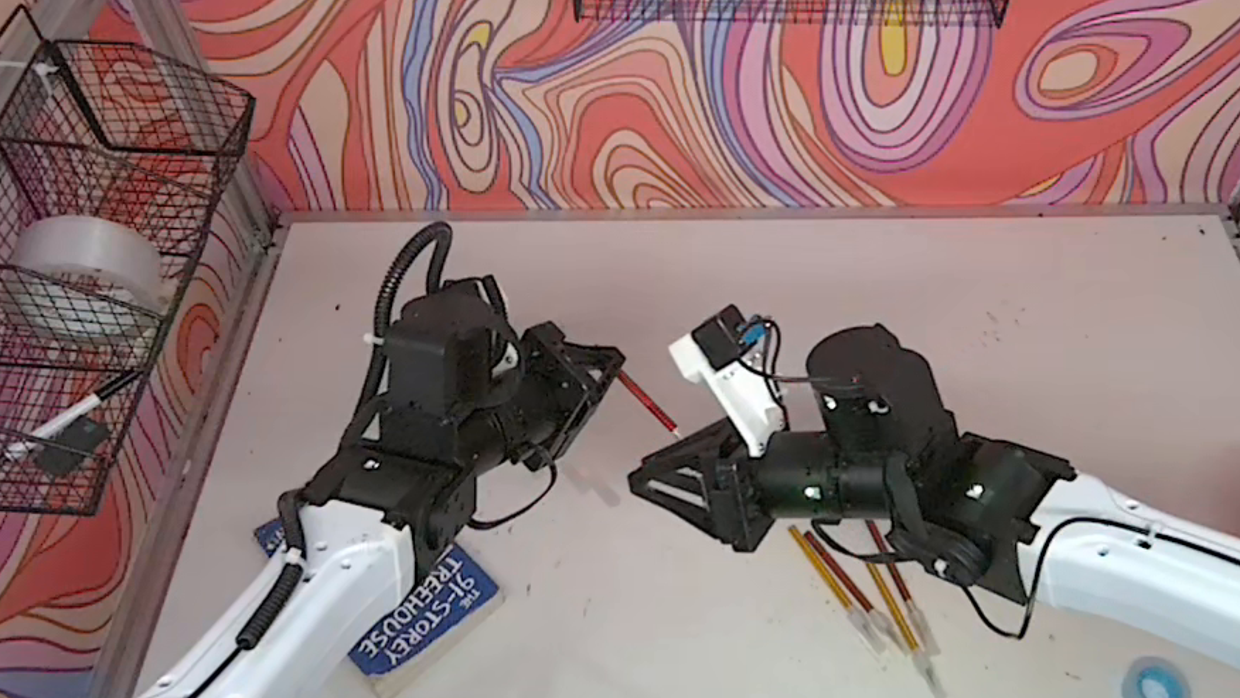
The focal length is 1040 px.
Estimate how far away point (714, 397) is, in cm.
66.3
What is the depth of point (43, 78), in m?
0.815
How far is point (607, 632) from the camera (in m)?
0.908
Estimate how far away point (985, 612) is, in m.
0.917
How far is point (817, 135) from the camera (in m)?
1.196
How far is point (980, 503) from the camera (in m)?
0.582
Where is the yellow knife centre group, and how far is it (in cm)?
(862, 625), 90.3 cm
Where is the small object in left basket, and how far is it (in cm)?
(64, 442), 73.2 cm
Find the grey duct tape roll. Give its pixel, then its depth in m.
(91, 281), 0.741 m
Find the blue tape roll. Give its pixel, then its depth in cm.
(1155, 690), 87.3 cm
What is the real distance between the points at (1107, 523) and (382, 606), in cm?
38.7
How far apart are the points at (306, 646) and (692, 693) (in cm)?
45.8
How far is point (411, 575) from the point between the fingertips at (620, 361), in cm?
27.9
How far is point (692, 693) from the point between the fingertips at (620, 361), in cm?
29.8
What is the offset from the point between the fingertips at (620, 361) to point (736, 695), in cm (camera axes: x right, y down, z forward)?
9.4, 28.5, 5.3
